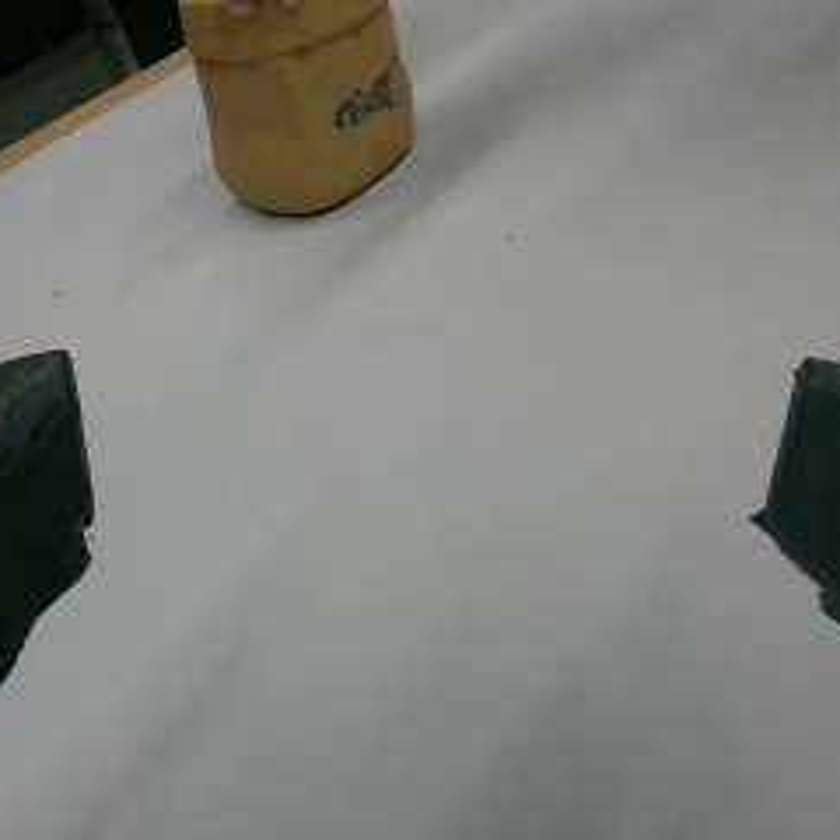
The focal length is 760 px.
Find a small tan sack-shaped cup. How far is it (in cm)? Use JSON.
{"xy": [302, 96], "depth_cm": 26.5}
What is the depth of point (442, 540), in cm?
17.4
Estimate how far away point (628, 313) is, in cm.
21.6
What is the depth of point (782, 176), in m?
0.25
